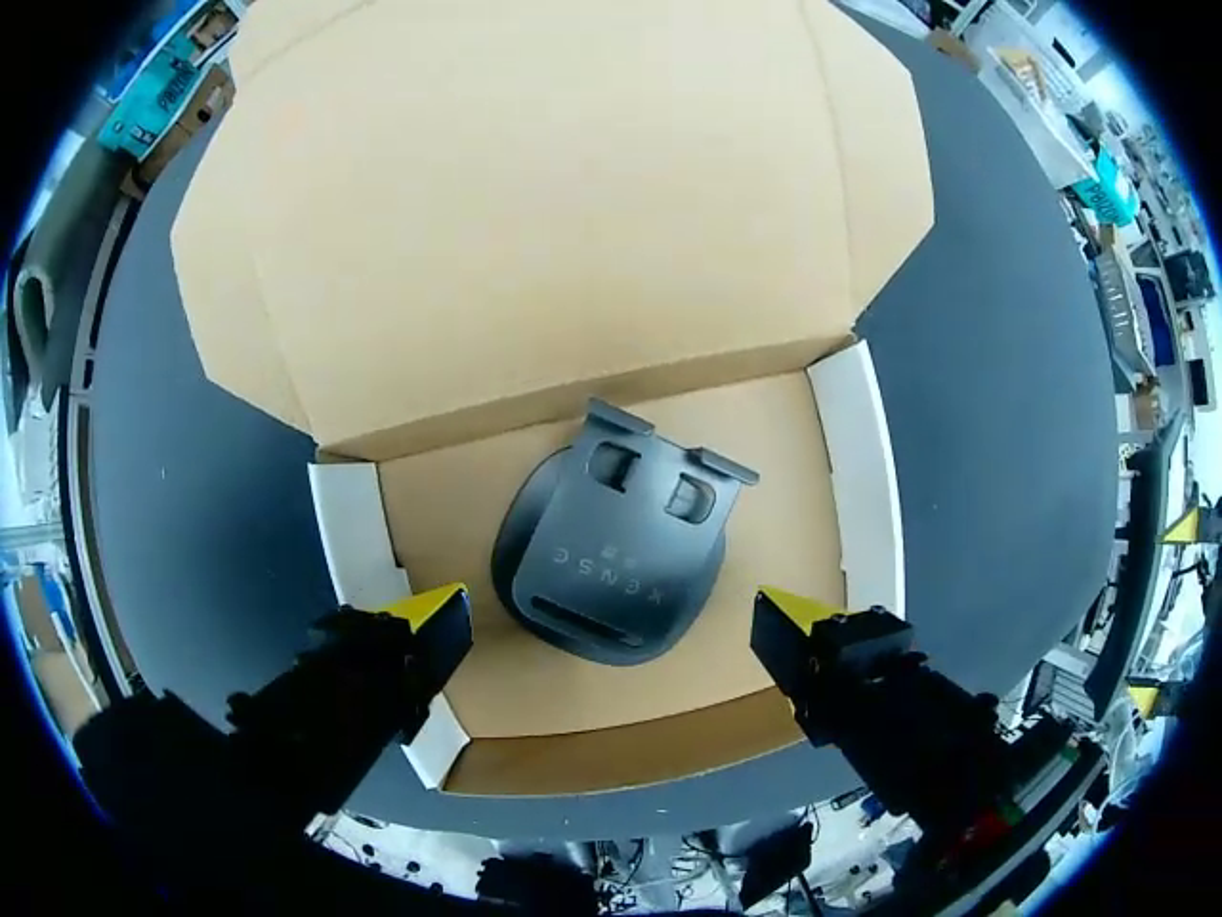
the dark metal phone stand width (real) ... 80 millimetres
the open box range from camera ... 128 millimetres
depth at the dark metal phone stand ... 126 millimetres
